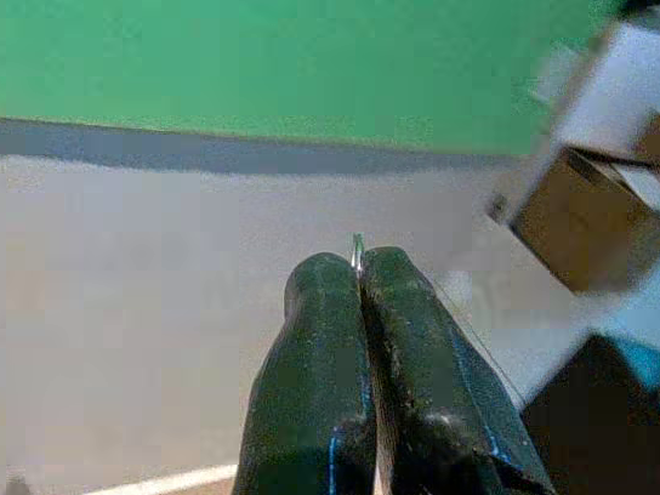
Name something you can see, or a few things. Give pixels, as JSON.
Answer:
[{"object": "key ring", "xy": [356, 248]}]

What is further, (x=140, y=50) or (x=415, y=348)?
(x=140, y=50)

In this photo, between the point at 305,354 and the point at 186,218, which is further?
the point at 186,218

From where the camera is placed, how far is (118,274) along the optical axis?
1.322ft

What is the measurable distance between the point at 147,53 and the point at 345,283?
0.858ft

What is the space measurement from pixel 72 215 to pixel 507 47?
1.147 ft

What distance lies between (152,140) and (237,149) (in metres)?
0.060

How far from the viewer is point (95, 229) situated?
36.5 centimetres

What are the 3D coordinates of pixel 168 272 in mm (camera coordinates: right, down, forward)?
(-139, 21, 419)

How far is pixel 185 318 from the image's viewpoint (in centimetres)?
46.6

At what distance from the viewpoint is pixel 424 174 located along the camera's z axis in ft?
1.446

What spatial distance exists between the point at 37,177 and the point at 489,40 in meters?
0.336

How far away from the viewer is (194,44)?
0.293 metres

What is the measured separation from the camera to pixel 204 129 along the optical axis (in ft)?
1.088

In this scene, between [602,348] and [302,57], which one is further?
[602,348]

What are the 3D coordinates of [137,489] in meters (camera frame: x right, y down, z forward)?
(-0.279, 0.351, 0.705)

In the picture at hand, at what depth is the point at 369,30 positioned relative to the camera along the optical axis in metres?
0.328

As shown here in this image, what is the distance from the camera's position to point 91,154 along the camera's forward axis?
322mm
